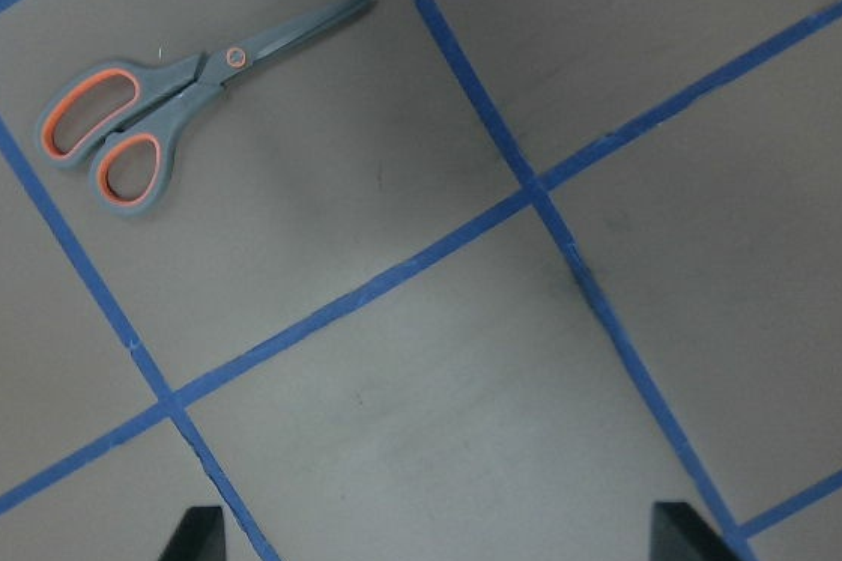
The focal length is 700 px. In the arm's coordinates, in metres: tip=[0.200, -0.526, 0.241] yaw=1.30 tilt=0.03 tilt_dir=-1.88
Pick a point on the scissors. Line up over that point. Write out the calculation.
Scissors: at (175, 90)
Where the gripper would land: (411, 326)
Gap right in the picture ≈ -0.129 m
Gap up in the picture ≈ 0.132 m
Picture right, in the arm's axes = (cos(yaw), sin(yaw)) = (cos(1.30), sin(1.30)) = (0.267, 0.964)
Picture up, in the arm's axes = (-sin(yaw), cos(yaw)) = (-0.964, 0.267)
Move = gap right × picture right + gap up × picture up = -0.129 × (0.267, 0.964) + 0.132 × (-0.964, 0.267) = (-0.162, -0.089) m
Target = tip + move = (0.200, -0.526) + (-0.162, -0.089) = (0.038, -0.615) m
Length of the move = √((-0.162)² + (-0.089)²) = 0.185 m
Lined up before moving (within 0.02 m)? 0.185 ≥ 0.02, so no
